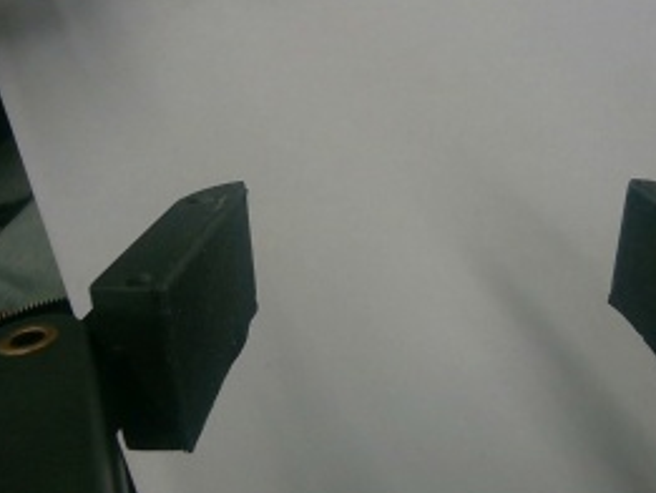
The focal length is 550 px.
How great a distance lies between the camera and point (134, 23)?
30.5 cm

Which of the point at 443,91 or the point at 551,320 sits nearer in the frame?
the point at 551,320

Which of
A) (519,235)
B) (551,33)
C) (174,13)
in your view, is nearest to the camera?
(519,235)

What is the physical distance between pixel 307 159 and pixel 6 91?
21.4 cm

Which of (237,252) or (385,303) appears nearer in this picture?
(237,252)

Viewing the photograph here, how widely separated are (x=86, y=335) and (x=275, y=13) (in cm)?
22.3

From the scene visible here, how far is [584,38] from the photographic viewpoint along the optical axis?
0.18 metres

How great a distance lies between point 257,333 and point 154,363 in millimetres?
118

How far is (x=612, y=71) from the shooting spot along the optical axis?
0.17 metres

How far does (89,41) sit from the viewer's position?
31.6 cm

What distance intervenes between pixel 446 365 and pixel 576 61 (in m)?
0.12

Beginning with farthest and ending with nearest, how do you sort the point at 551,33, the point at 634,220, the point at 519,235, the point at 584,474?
the point at 551,33
the point at 519,235
the point at 584,474
the point at 634,220

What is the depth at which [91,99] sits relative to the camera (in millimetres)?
291

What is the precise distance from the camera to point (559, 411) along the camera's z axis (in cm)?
14.0

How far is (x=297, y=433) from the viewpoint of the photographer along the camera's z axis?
170 millimetres

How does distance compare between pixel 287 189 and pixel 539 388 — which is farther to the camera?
pixel 287 189

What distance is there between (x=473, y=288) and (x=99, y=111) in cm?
21.3

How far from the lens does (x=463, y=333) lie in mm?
160

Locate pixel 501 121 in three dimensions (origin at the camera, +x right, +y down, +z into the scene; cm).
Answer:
(6.1, -4.4, 18.4)

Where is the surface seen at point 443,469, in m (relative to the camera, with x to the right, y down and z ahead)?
(0.032, 0.060, 0.147)

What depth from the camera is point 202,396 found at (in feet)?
0.27

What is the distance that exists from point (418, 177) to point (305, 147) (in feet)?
0.17

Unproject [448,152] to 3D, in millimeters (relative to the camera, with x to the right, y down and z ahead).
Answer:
(43, -33, 188)
